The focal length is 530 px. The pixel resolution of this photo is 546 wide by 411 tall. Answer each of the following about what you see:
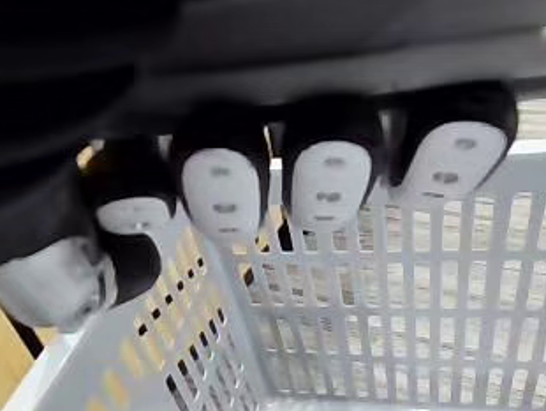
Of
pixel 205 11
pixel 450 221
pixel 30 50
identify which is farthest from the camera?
pixel 450 221

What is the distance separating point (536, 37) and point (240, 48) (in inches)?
1.58

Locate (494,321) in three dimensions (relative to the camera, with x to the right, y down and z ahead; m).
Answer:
(0.130, 0.069, 0.321)

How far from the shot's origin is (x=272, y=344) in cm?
35.8

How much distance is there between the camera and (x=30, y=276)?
0.272 feet

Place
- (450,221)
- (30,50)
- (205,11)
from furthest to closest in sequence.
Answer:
(450,221) → (205,11) → (30,50)

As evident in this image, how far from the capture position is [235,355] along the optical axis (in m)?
0.341

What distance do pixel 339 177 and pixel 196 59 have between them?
0.095 feet

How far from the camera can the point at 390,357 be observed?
0.353m

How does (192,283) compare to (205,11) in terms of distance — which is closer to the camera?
(205,11)

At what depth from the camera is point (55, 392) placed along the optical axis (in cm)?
19.2

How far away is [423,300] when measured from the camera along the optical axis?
0.321 metres

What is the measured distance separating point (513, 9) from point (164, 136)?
5.7 centimetres

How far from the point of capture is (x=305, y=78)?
0.083 meters

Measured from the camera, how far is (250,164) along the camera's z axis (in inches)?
3.32

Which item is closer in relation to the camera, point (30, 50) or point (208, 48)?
point (30, 50)

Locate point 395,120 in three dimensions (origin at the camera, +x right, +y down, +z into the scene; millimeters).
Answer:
(20, -14, 91)

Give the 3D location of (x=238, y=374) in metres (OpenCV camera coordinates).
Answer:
(-0.023, 0.112, 0.344)

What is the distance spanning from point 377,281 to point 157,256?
0.222 metres

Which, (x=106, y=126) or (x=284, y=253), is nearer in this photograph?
(x=106, y=126)

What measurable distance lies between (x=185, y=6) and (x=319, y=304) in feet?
0.908

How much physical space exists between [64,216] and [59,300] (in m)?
0.020

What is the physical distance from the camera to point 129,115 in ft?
0.293
